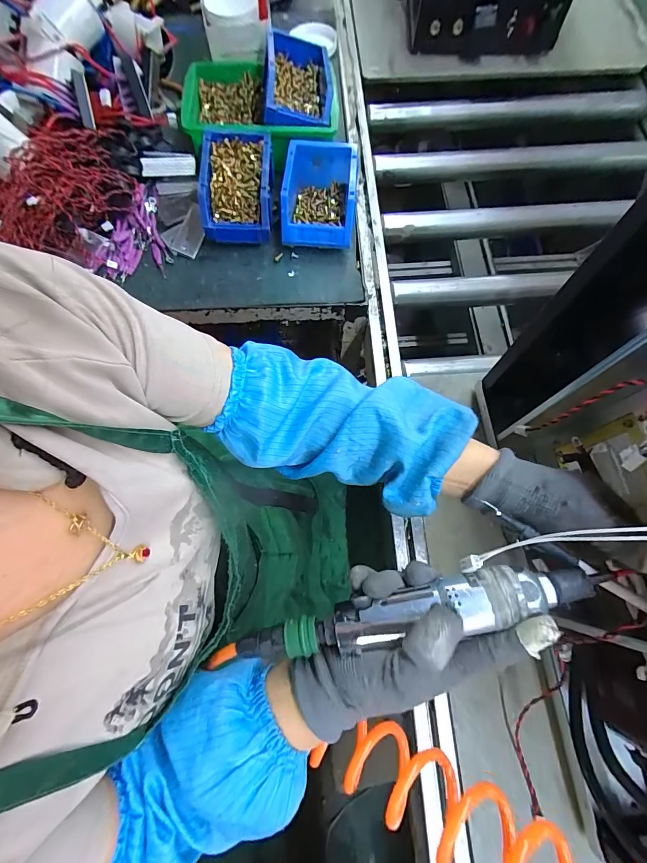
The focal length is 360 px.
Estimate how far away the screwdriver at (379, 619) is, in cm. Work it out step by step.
Edges: (213, 665), (587, 577)
True size across the line of sight: about 28.1 cm
Size in pixels = sqrt((587 - 213)^2 + (665 - 577)^2) = 384 px
Distance from the camera = focal length * true size / size in pixels = 360 * 28.1 / 384 = 26.3 cm
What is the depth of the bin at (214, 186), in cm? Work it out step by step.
Edges: (235, 133), (234, 244)
True size across the line of sight: about 17.5 cm
Size in pixels = sqrt((235 - 234)^2 + (244 - 133)^2) = 111 px
Distance from the camera = focal length * true size / size in pixels = 360 * 17.5 / 111 = 56.8 cm
